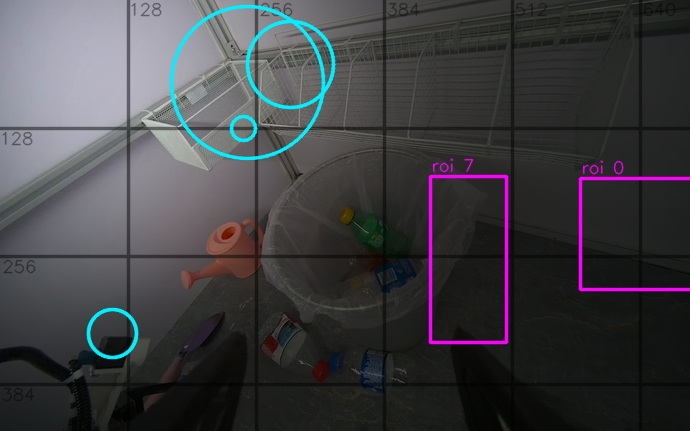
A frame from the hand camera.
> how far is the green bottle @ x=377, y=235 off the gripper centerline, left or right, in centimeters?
right 6.1 centimetres
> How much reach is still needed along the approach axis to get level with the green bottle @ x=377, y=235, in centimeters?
approximately 34.4 centimetres
